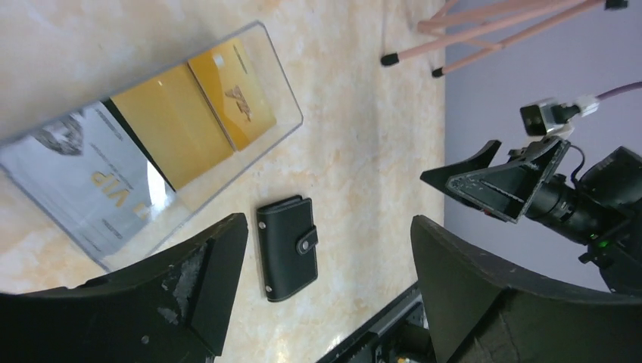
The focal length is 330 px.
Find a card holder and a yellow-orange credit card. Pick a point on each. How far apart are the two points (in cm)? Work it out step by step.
Card holder: pixel (288, 238), depth ≈ 36.7 cm
Yellow-orange credit card: pixel (221, 67), depth ≈ 27.2 cm
Difference across the image ≈ 16.6 cm
Depth difference = 36.7 − 27.2 = 9.5 cm
Total distance = √(difference across the image² + depth difference²) = √(16.6² + 9.5²) = 19.1 cm
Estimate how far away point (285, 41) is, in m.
0.369
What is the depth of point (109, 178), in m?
0.215
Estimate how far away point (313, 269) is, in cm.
40.3
